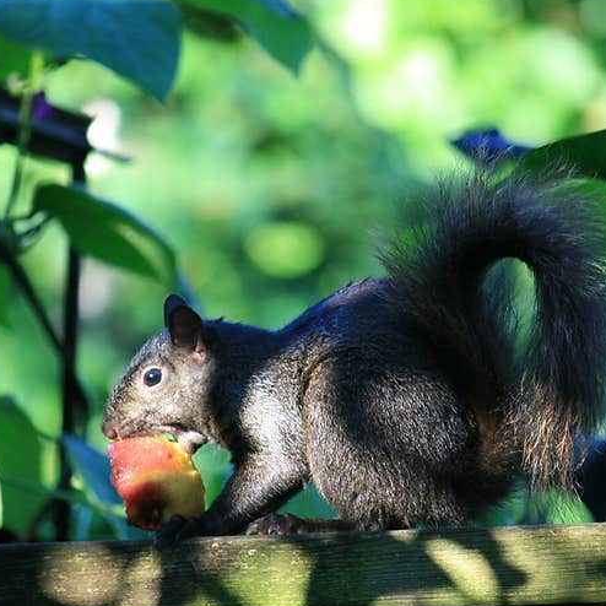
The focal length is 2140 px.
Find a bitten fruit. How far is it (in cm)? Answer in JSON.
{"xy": [155, 480], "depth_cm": 94.9}
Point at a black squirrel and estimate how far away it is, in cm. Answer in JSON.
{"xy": [400, 373], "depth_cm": 92.1}
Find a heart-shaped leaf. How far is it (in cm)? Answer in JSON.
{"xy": [72, 30], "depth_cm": 99.8}
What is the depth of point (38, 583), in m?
0.822
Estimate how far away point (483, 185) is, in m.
0.941
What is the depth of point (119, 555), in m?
0.821
